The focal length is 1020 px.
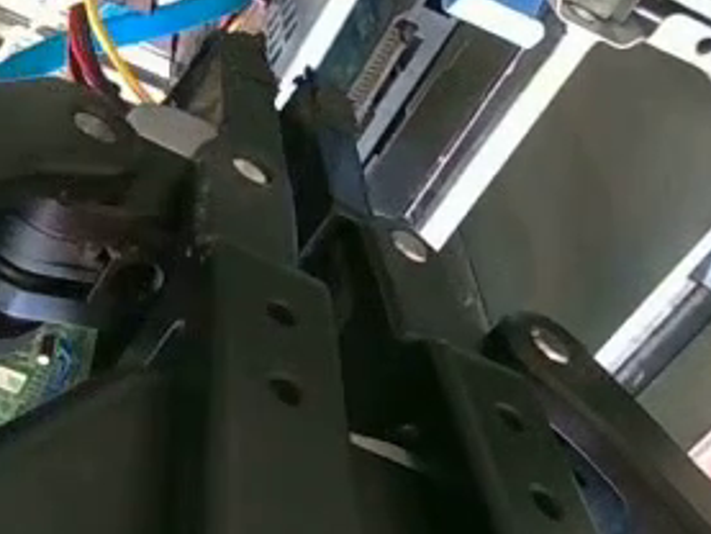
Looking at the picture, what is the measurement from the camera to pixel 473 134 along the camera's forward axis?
0.194 meters

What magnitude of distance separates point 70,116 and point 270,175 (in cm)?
2.5

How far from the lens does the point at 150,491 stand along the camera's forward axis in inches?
2.99

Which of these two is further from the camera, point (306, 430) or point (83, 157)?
point (83, 157)

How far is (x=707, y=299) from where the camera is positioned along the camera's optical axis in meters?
0.201

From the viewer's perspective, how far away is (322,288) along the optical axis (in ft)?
0.329

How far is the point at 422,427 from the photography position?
10.3cm

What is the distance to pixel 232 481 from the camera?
0.071m

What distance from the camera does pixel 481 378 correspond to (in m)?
0.102

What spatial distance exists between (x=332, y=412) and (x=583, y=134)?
21.9cm

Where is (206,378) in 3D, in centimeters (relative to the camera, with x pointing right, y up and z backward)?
(-1.2, -0.9, -8.1)

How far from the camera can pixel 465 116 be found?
7.59 inches

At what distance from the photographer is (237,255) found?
9.7 centimetres

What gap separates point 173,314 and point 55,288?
1.8cm

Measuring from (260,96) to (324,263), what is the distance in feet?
0.084

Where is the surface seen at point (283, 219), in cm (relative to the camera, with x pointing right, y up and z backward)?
(-0.8, 0.5, -11.3)

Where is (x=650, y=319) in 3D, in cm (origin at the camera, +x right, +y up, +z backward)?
(5.5, -0.9, -20.5)

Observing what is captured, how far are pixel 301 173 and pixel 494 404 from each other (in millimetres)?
54
